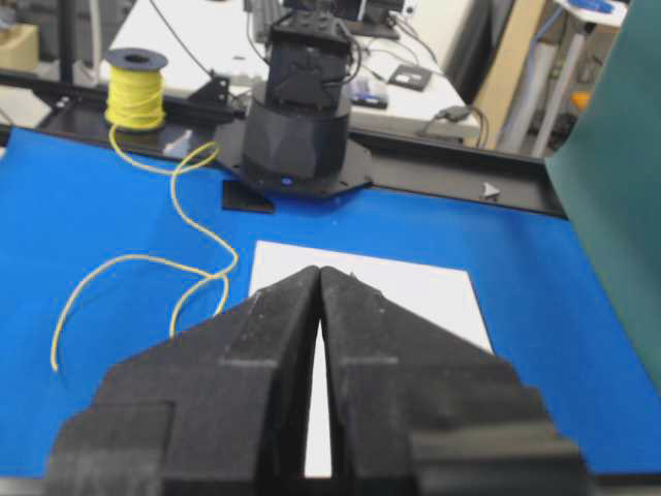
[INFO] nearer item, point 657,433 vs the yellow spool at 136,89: Point 657,433
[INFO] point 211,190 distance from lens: 73.9 cm
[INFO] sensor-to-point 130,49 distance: 83.7 cm
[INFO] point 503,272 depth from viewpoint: 70.3 cm
